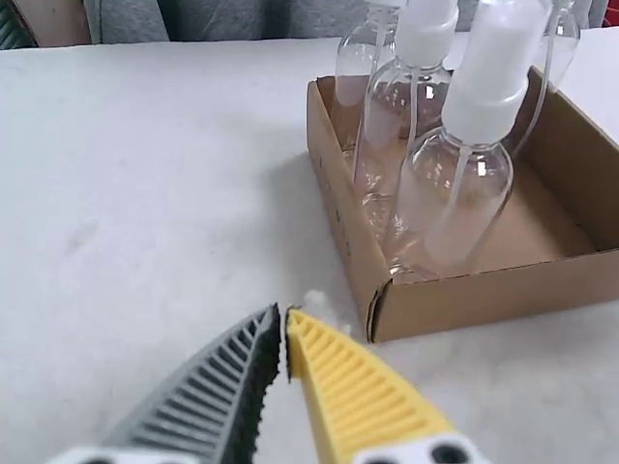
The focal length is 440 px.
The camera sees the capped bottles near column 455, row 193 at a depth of 17 centimetres.
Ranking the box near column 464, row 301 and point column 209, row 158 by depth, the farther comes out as point column 209, row 158.
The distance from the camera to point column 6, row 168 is 31 centimetres.
